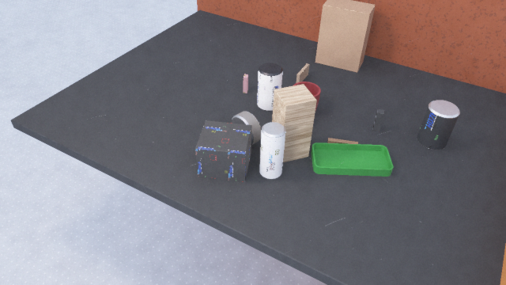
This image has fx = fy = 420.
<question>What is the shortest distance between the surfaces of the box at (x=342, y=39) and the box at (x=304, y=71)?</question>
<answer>85 mm</answer>
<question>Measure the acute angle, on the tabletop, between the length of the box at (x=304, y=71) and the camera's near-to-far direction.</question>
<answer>28°</answer>
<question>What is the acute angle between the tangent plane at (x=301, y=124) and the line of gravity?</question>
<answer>0°</answer>
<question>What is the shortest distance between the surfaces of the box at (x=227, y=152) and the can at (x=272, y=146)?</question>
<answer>29 mm</answer>
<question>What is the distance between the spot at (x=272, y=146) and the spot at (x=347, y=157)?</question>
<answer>235 mm</answer>
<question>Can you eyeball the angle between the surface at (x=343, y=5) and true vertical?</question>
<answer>88°</answer>
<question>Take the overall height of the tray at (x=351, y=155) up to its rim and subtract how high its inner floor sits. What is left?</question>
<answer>18 mm</answer>
